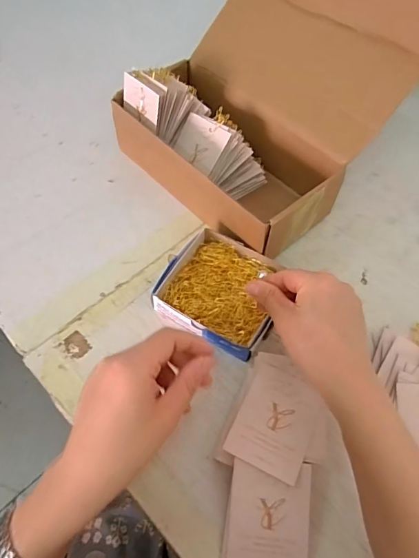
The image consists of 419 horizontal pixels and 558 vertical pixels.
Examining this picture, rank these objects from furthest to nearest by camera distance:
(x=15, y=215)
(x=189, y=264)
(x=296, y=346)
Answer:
(x=15, y=215) > (x=189, y=264) > (x=296, y=346)

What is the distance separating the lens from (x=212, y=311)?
40.8 cm

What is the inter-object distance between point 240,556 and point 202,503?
1.80 inches

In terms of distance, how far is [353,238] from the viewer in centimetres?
47.7

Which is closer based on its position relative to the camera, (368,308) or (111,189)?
(368,308)

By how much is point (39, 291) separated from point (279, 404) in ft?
0.863

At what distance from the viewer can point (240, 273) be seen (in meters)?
0.429

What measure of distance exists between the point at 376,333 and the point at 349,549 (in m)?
0.189

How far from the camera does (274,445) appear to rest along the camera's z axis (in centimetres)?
32.8

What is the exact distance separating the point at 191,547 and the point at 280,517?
0.235 feet

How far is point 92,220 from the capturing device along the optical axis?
478mm

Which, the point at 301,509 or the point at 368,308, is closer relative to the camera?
the point at 301,509

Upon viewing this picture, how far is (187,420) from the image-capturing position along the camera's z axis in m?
0.360

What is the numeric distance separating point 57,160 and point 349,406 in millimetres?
441

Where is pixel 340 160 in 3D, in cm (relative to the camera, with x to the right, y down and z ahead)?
(13.7, -12.4, 43.3)

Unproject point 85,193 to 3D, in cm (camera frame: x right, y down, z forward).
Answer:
(-14.8, -10.2, 49.6)

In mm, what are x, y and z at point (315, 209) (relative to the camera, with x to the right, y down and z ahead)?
(110, -72, 433)

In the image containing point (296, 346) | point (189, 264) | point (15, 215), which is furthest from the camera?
point (15, 215)

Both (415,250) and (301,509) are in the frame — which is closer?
(301,509)

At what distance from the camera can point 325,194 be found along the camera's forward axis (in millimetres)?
427

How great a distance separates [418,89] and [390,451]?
585 millimetres

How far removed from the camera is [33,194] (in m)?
0.490

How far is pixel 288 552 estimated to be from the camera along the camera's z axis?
0.311m
